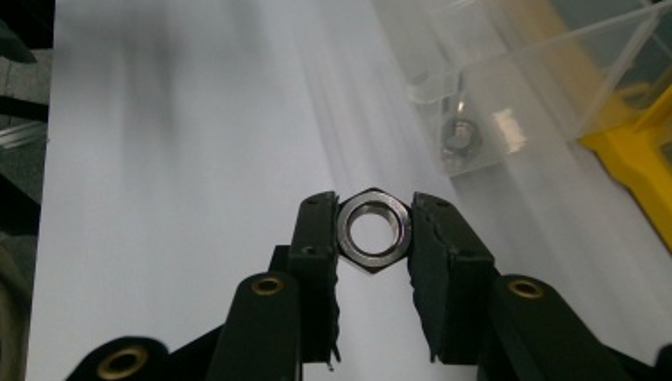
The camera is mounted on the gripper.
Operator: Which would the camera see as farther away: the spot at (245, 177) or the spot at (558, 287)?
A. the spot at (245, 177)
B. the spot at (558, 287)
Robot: A.
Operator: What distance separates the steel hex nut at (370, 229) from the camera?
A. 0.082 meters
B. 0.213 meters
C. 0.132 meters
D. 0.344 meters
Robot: B.
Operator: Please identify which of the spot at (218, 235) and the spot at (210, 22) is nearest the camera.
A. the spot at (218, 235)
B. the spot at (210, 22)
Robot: A.
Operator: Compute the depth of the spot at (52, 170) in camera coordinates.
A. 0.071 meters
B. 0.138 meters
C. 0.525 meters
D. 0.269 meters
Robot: D.
